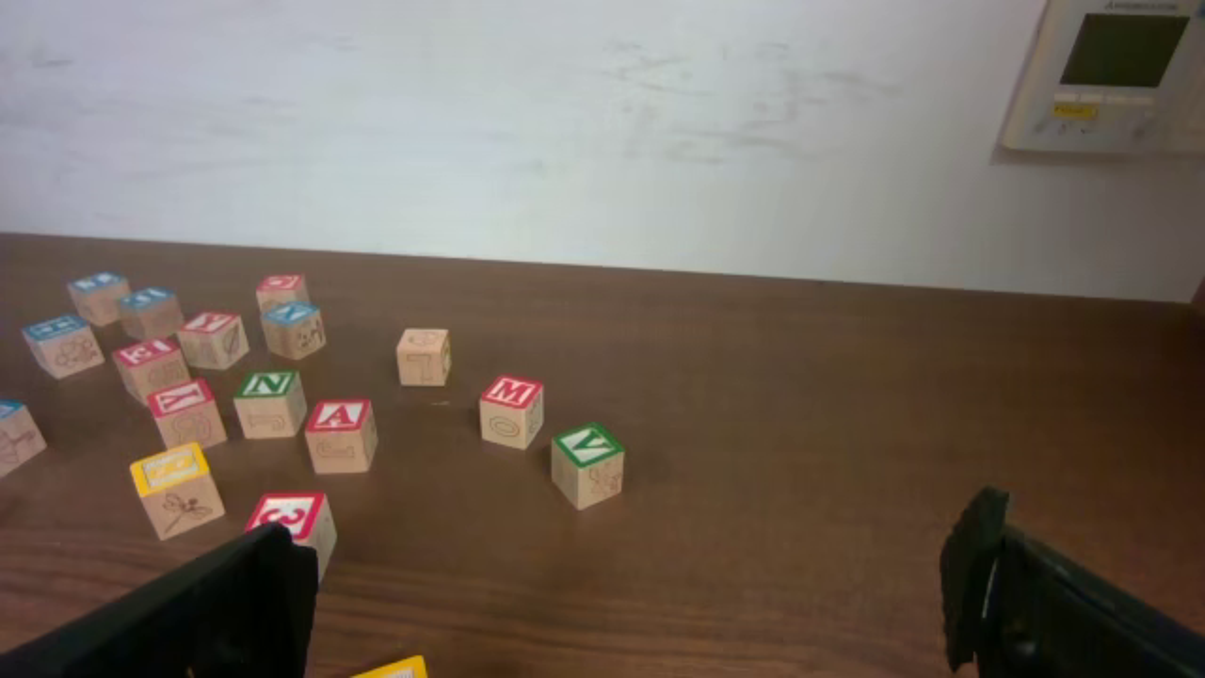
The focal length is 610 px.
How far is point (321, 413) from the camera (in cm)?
35.1
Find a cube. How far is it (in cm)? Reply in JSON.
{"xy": [174, 481], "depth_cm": 29.9}
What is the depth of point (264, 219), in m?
0.632
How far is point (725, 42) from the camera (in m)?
0.533
